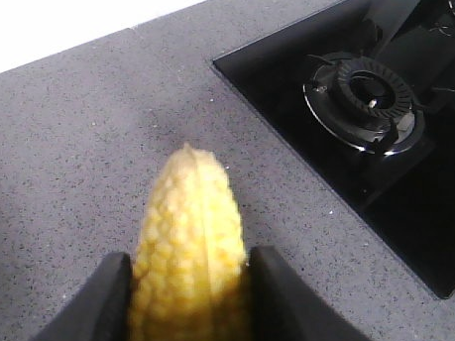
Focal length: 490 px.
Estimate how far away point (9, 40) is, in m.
0.541
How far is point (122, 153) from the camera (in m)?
0.546
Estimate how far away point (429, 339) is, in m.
0.502
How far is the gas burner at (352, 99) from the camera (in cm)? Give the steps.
Actual size ≈ 16.8 cm
Edges: (305, 83), (423, 124)
Size in pixels = √((423 − 305)² + (124 − 83)²) = 125 px
Depth = focal length × actual size ÷ size in pixels = 490 × 16.8 ÷ 125 = 65.9 cm
